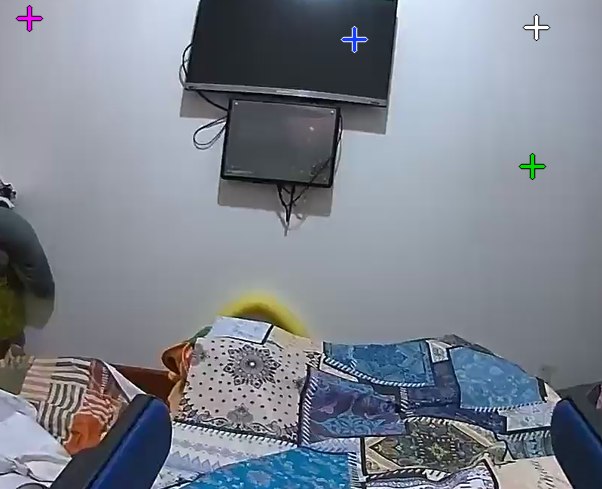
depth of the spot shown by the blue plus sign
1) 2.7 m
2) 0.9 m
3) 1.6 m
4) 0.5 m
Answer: 3
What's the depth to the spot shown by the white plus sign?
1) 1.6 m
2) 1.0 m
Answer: 1
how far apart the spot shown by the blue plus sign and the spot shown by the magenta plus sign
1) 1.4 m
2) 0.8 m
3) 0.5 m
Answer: 1
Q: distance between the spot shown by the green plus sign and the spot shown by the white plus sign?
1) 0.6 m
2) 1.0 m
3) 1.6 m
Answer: 1
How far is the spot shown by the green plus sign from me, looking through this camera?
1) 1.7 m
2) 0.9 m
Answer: 1
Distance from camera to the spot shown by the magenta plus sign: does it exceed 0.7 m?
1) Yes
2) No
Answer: 1
